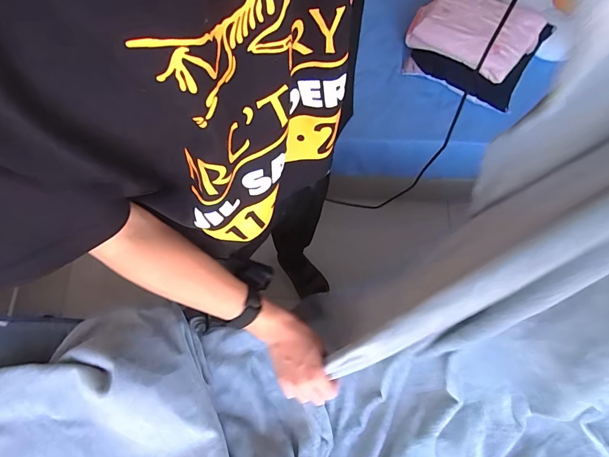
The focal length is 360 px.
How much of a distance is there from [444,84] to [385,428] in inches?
39.77

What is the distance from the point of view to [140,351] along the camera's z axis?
657mm

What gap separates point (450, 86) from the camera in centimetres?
114.8

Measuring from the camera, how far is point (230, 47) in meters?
0.213

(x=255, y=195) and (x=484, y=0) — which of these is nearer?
(x=255, y=195)

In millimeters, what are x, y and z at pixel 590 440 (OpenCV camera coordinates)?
(493, 369, 661)

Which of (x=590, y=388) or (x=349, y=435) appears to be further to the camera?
(x=349, y=435)

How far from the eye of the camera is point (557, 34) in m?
1.131

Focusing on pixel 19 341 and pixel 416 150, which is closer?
pixel 19 341

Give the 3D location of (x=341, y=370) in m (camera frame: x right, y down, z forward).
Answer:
(0.047, 0.193, 0.494)

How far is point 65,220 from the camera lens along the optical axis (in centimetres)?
29.0

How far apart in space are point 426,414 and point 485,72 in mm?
1015

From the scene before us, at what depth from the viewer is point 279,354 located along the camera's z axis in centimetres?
50.5

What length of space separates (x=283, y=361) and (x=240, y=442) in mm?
261

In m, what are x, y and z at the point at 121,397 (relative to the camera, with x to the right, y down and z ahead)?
(-0.325, 0.299, 0.614)

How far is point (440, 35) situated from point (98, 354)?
124.0 centimetres

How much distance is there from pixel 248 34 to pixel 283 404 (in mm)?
658

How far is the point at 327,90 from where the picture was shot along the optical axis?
0.325 metres

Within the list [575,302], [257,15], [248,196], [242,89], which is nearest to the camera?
[257,15]

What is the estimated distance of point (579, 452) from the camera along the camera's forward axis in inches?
26.17

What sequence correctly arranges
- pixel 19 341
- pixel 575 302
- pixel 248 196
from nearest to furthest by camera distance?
pixel 248 196 → pixel 575 302 → pixel 19 341

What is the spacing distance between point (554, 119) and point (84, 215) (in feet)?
1.444

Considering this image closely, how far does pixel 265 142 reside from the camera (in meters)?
0.292
